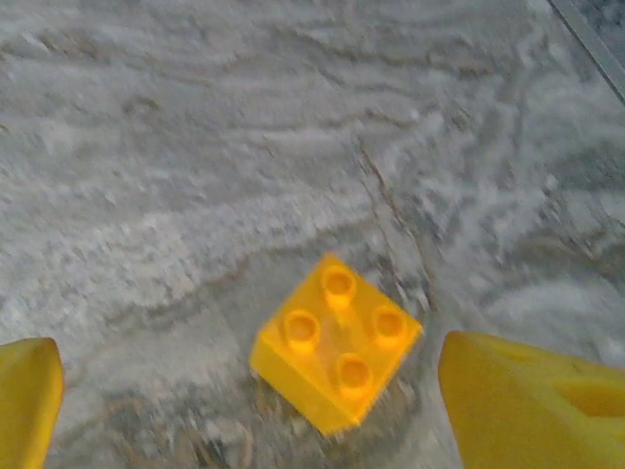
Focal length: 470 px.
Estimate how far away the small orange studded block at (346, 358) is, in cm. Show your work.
Physical span ≈ 3.2 cm
Edges: (281, 306), (384, 388)
Span in pixels = √((384 - 281)² + (388 - 306)²) = 132 px
Distance from the camera = focal length × physical span / span in pixels = 470 × 3.2 / 132 = 11.4 cm
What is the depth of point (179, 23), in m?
0.239
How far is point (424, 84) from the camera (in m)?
0.228
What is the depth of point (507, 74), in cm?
23.6
